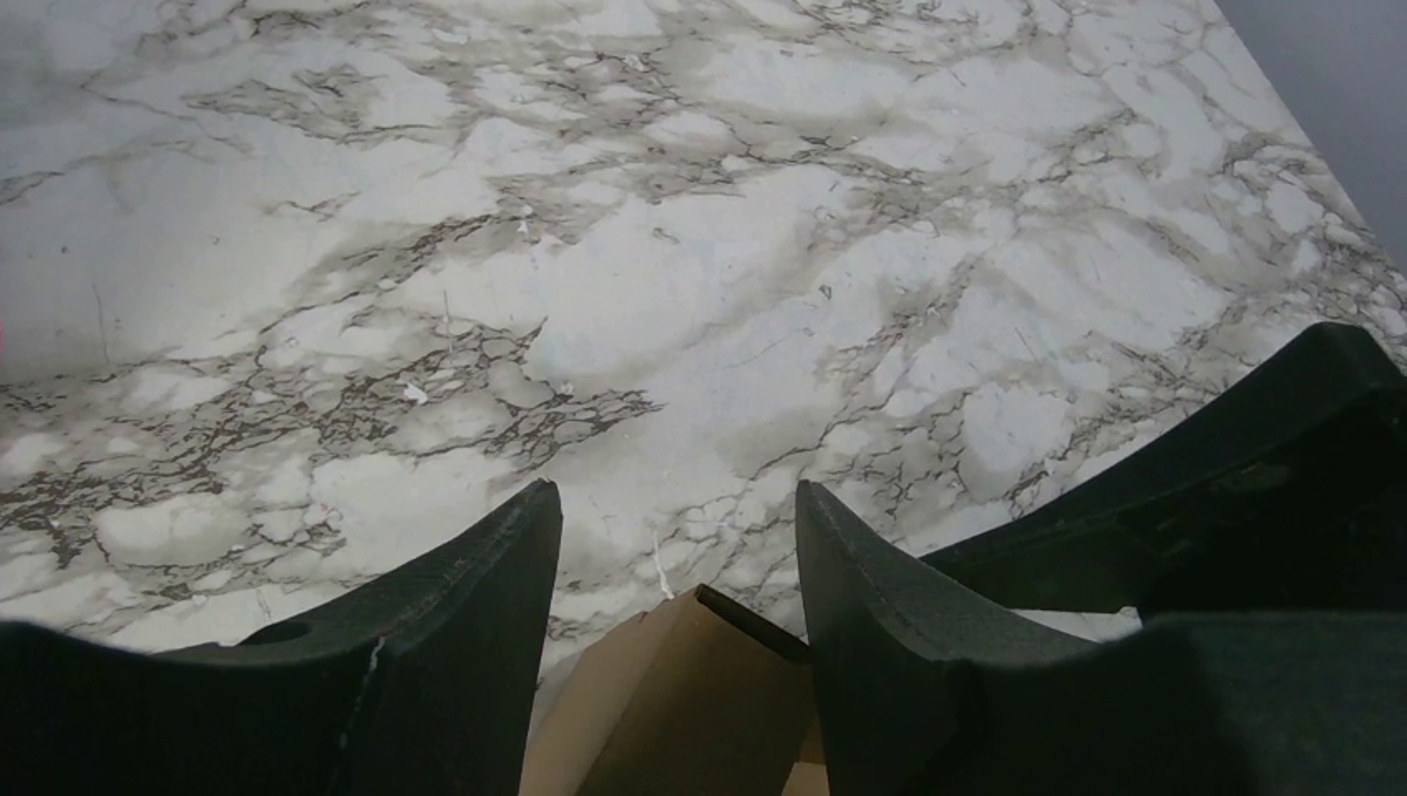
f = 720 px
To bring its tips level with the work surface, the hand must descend 119mm.
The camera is 259mm above the work surface.
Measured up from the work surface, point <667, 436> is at 0mm.
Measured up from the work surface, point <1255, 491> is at 145mm.
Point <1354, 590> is 151mm above the work surface.
